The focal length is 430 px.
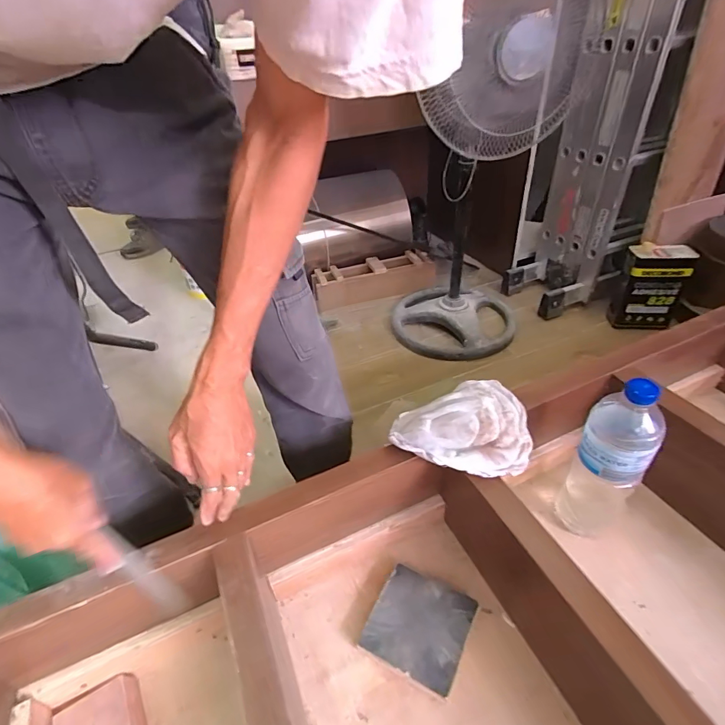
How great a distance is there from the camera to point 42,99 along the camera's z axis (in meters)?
0.348

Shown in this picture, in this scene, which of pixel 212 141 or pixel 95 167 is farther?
pixel 212 141

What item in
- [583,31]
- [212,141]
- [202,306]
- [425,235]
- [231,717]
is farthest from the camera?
[425,235]

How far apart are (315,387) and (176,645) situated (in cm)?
35.4

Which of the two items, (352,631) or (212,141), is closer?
(212,141)

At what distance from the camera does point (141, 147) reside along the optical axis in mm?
386

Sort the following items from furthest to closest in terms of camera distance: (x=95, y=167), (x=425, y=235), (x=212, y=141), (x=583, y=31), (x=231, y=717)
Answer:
1. (x=425, y=235)
2. (x=583, y=31)
3. (x=231, y=717)
4. (x=212, y=141)
5. (x=95, y=167)

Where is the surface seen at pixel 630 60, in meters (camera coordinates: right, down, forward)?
(0.732, -0.823, 1.160)

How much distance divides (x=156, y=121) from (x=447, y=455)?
455mm

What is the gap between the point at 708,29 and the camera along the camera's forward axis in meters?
1.086

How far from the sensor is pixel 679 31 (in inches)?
42.75

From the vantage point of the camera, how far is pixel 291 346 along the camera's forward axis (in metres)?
0.504

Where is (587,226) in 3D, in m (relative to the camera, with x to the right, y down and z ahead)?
(0.786, -0.475, 1.484)

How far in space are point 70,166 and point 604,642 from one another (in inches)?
24.68

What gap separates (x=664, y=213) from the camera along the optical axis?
4.546ft

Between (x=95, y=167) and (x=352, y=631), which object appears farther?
(x=352, y=631)

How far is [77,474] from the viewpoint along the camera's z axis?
37.3cm

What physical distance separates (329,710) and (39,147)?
620 millimetres

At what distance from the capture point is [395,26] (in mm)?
236

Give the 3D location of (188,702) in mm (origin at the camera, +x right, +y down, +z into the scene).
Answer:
(-199, 387, 485)

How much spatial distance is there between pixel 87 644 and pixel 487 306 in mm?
1491

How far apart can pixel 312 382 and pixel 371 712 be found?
1.228ft

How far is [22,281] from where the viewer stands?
1.335ft
